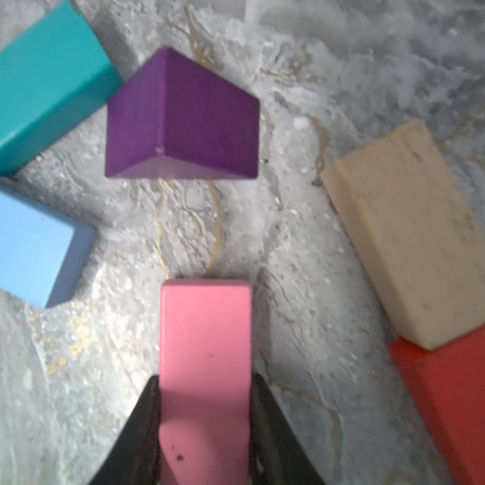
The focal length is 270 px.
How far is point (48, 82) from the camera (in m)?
0.089
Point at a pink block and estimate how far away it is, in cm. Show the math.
Location: (204, 307)
Edge pixels: (159, 382), (250, 382)
Size in pixels = 250 − 159 = 91 px
Real size ≈ 2.7 cm
Depth = focal length × real size ÷ size in pixels = 270 × 2.7 ÷ 91 = 8.0 cm
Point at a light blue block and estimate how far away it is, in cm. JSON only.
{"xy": [10, 239], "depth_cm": 8.8}
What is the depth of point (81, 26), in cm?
8.9
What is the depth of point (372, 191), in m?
0.080
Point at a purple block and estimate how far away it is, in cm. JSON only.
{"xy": [183, 123], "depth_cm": 7.7}
